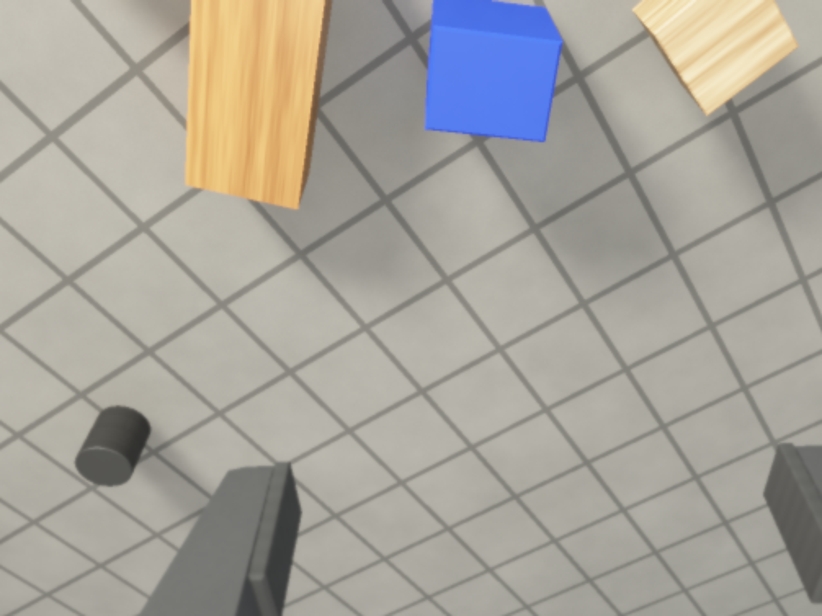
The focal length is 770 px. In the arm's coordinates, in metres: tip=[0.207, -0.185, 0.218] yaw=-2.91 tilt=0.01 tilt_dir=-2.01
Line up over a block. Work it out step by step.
Block: pixel (491, 69)
Going straight down, the gripper lands at: (478, 84)
Gap right in the image ≈ 0.004 m
Gap up in the image ≈ 0.005 m
Image right, in the arm's axes = (cos(yaw), sin(yaw)) = (cos(-2.91), sin(-2.91)) = (-0.973, -0.230)
Image up, in the arm's axes = (-sin(yaw), cos(yaw)) = (0.230, -0.973)
Move = gap right × image right + gap up × image up = 0.004 × (-0.973, -0.230) + 0.005 × (0.230, -0.973) = (-0.003, -0.006) m
New position = tip + move = (0.207, -0.185) + (-0.003, -0.006) = (0.204, -0.191) m
Length of the move = √((-0.003)² + (-0.006)²) = 0.007 m
Lined up before the move (within 0.02 m)? 0.007 < 0.02, so yes
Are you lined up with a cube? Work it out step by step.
Cube: pixel (716, 43)
Going straight down, the gripper lands at: (478, 84)
Gap right in the image ≈ 0.086 m
Gap up in the image ≈ 0.007 m
Image right, in the arm's axes = (cos(yaw), sin(yaw)) = (cos(-2.91), sin(-2.91)) = (-0.973, -0.230)
Image up, in the arm's axes = (-sin(yaw), cos(yaw)) = (0.230, -0.973)
Move = gap right × image right + gap up × image up = 0.086 × (-0.973, -0.230) + 0.007 × (0.230, -0.973) = (-0.082, -0.027) m
New position = tip + move = (0.207, -0.185) + (-0.082, -0.027) = (0.125, -0.212) m
Length of the move = √((-0.082)² + (-0.027)²) = 0.086 m
Lined up (within 0.02 m)? 0.086 ≥ 0.02, so no
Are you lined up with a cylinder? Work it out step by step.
Cylinder: pixel (113, 446)
Going straight down, the gripper lands at: (478, 84)
Gap right in the image ≈ -0.183 m
Gap up in the image ≈ -0.176 m
Image right, in the arm's axes = (cos(yaw), sin(yaw)) = (cos(-2.91), sin(-2.91)) = (-0.973, -0.230)
Image up, in the arm's axes = (-sin(yaw), cos(yaw)) = (0.230, -0.973)
Move = gap right × image right + gap up × image up = -0.183 × (-0.973, -0.230) + (-0.176) × (0.230, -0.973) = (0.138, 0.213) m
New position = tip + move = (0.207, -0.185) + (0.138, 0.213) = (0.345, 0.028) m
Length of the move = √(0.138² + 0.213²) = 0.254 m
Lined up (within 0.02 m)? 0.254 ≥ 0.02, so no
